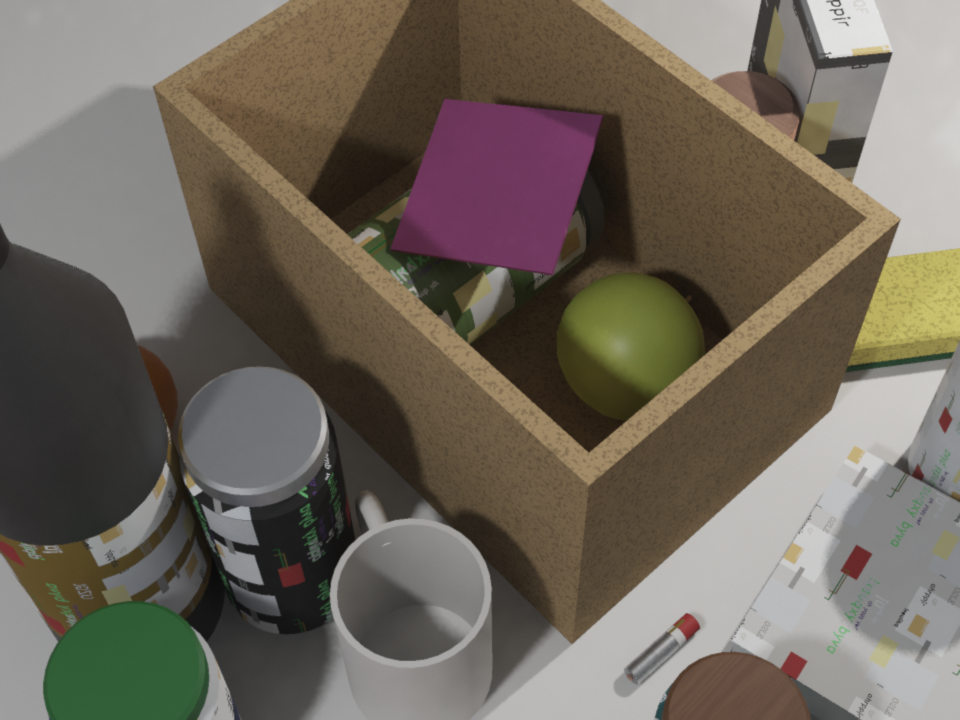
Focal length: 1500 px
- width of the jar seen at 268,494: 68 millimeters
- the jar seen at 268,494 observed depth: 632 millimeters
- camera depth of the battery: 739 millimeters
